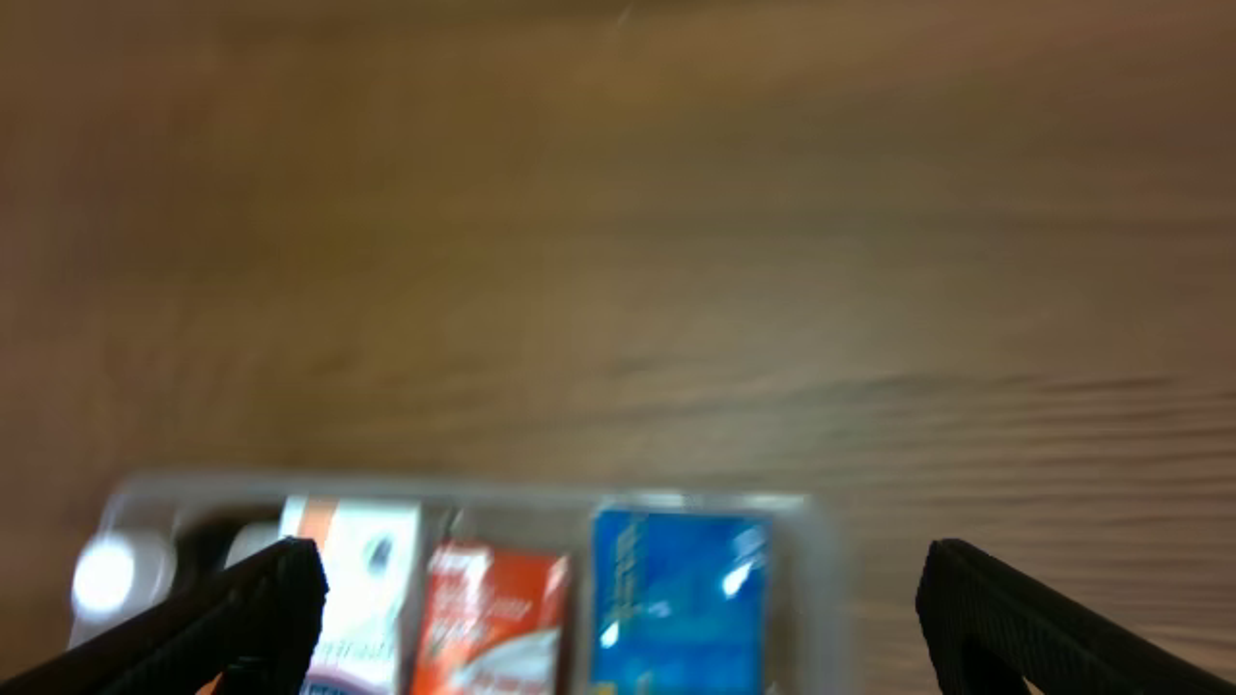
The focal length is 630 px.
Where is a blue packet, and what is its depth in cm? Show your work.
Position in the image: (680, 560)
Edges: (596, 602), (764, 604)
Span in pixels = √((764 − 596)² + (604 − 602)²) = 168 px
Real span ≈ 7.8 cm
Distance from the camera = focal length × real span ÷ span in pixels = 630 × 7.8 ÷ 168 = 29.2 cm
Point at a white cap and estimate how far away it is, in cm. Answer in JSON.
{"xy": [126, 560], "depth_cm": 25.7}
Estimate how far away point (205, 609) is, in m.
0.071
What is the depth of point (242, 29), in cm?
48.4
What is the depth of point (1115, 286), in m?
0.330
